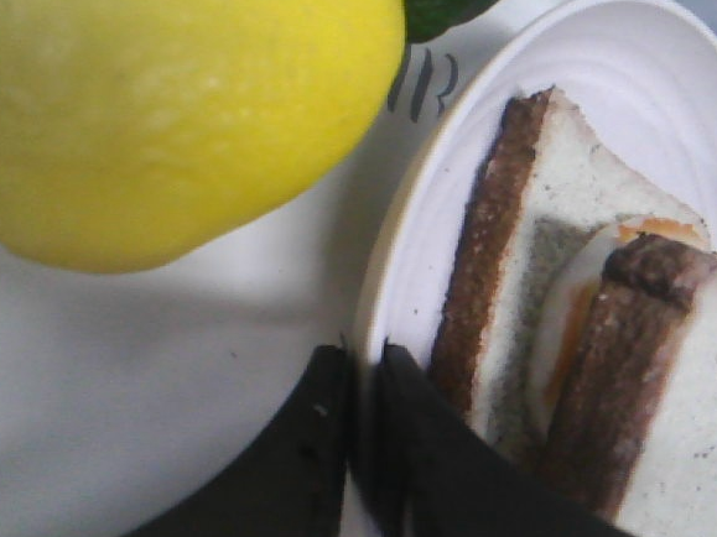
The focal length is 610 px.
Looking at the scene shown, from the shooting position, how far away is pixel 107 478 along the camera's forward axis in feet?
0.401

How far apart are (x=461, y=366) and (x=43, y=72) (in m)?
0.104

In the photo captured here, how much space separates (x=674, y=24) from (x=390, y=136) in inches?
3.29

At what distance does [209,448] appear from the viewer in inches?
5.41

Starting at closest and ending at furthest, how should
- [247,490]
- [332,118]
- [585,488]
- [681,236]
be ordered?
1. [247,490]
2. [332,118]
3. [585,488]
4. [681,236]

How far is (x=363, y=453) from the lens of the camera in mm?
110

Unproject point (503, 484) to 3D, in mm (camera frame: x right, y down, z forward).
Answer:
(17, 25, 72)

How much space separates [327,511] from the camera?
0.240 ft

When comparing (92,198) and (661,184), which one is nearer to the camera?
(92,198)

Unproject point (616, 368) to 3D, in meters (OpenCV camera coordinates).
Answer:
(0.056, 0.021, 0.133)

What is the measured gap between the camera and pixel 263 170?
95 millimetres

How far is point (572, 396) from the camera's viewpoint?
0.139m

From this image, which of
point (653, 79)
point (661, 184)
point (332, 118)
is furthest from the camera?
point (661, 184)

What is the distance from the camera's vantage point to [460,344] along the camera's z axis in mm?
144

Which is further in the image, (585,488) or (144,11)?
(585,488)

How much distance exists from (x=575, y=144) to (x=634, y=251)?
0.099ft

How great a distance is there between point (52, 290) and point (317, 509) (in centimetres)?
7.8

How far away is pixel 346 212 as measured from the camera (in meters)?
0.173

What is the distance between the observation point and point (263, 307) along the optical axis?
0.151 metres

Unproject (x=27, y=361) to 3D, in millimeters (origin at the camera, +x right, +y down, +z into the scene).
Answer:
(-62, 17, 115)

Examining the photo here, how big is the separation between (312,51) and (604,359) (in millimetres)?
91
